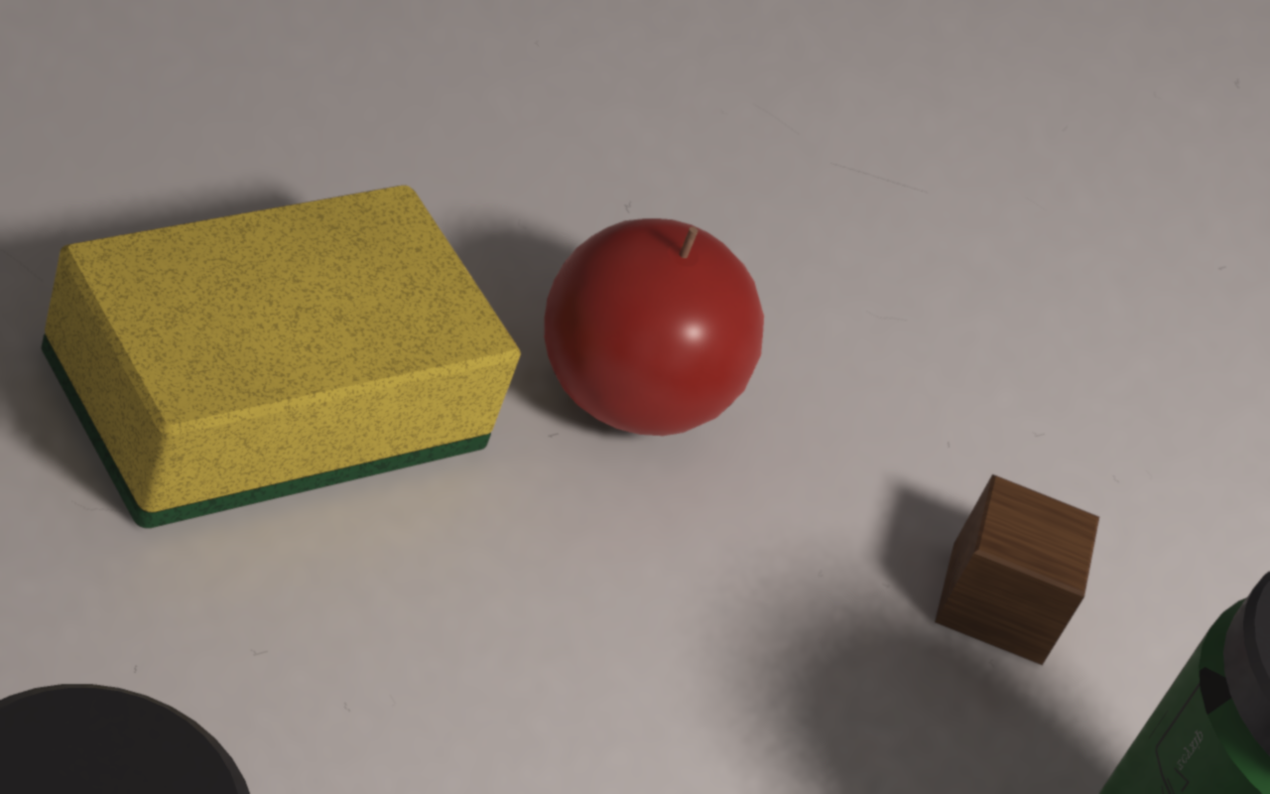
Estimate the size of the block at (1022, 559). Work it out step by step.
Actual span ≈ 4.6 cm
Edge pixels: (989, 643), (1048, 497)
Span in the image = √((1048 - 989)² + (643 - 497)²) = 157 px
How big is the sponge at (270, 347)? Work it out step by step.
Actual span ≈ 11.9 cm
Edge pixels: (67, 396), (485, 297)
Span in the image = √((485 - 67)² + (396 - 297)²) = 430 px
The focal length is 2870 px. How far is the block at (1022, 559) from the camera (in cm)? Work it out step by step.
Depth = focal length · actual span / span in the image = 2870 · 4.6 / 157 = 84.1 cm
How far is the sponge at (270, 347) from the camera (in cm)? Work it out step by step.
Depth = focal length · actual span / span in the image = 2870 · 11.9 / 430 = 79.4 cm
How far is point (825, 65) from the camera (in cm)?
100.2
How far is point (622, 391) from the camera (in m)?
0.817
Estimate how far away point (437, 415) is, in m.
0.802
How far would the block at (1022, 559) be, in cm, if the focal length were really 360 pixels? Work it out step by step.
Depth = focal length · actual span / span in the image = 360 · 4.6 / 157 = 10.5 cm
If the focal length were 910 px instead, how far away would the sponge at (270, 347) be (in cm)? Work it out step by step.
Depth = focal length · actual span / span in the image = 910 · 11.9 / 430 = 25.2 cm
